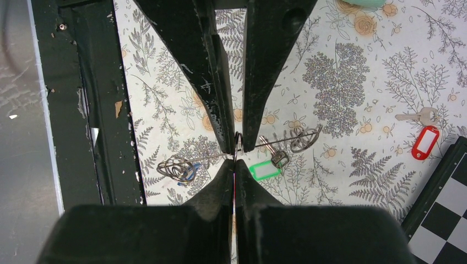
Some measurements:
### If you stretched a string from the silver key at column 422, row 116 straight to the red-tagged key at column 428, row 137, how long would it be (cm)? Tell me briefly.
The distance is about 3 cm.

### Tell me the actual length of the red-tagged key at column 428, row 137. (in cm) Tell me briefly.
It measures roughly 5 cm.

